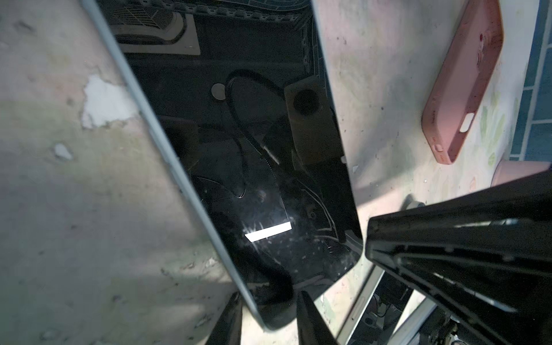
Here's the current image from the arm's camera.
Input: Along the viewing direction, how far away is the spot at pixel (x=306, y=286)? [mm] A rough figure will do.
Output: Around 109 millimetres
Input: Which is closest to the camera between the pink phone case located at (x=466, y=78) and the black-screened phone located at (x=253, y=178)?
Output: The black-screened phone
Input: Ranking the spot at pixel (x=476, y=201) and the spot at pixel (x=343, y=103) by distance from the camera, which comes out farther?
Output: The spot at pixel (x=343, y=103)
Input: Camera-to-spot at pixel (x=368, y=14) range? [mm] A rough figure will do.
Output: Around 113 millimetres
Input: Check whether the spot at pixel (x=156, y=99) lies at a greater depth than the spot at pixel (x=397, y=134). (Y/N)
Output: N
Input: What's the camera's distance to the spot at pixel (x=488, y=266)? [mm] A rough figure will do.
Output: Around 67 millimetres
